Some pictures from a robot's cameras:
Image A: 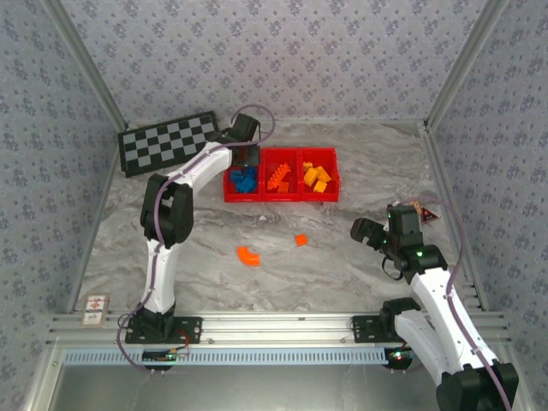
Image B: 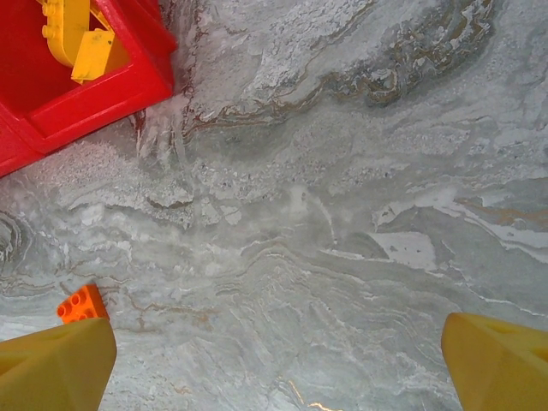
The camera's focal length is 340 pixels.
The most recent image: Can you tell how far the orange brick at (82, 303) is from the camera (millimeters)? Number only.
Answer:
242
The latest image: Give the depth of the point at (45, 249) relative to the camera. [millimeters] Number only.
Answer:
278
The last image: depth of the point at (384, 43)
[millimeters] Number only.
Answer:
205
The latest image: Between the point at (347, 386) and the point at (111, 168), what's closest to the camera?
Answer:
point at (347, 386)
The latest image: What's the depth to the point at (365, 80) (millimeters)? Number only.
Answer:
206
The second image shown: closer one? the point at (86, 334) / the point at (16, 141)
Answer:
point at (86, 334)
